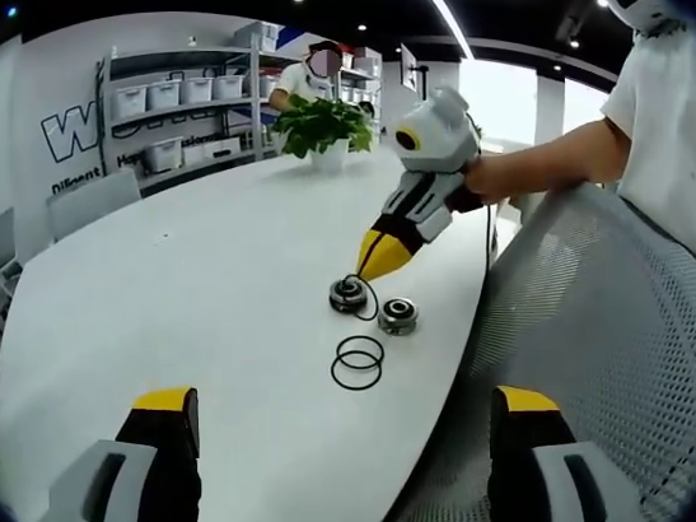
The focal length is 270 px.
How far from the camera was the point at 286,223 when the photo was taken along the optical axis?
0.523m

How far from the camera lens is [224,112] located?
2400mm

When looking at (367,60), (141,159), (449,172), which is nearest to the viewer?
(449,172)

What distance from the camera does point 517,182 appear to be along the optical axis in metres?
0.249

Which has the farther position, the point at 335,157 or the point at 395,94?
the point at 395,94

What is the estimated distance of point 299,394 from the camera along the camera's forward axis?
0.202 meters

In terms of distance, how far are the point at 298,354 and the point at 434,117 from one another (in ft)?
0.820

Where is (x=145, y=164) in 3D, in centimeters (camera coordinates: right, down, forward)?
(-184.8, -88.9, 183.3)

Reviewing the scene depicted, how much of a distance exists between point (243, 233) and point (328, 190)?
321mm

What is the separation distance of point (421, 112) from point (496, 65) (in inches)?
231.76

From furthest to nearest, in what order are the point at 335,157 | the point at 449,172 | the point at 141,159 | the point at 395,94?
the point at 395,94 > the point at 141,159 > the point at 335,157 > the point at 449,172

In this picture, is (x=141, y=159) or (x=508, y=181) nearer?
(x=508, y=181)

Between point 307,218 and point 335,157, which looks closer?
point 307,218

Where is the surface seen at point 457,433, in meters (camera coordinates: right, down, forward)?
(0.087, 0.138, 0.171)

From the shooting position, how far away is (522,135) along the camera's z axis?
4.068 metres

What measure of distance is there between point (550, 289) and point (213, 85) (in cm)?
267.5

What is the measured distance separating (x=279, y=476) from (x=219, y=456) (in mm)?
49

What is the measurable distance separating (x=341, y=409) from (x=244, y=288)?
20.9 cm

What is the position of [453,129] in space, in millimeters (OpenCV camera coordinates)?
(94, -119, 208)

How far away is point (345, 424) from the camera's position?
0.585ft

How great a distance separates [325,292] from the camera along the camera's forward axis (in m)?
0.327

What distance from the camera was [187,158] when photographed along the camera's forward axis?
80.51 inches

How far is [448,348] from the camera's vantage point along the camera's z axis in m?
0.243
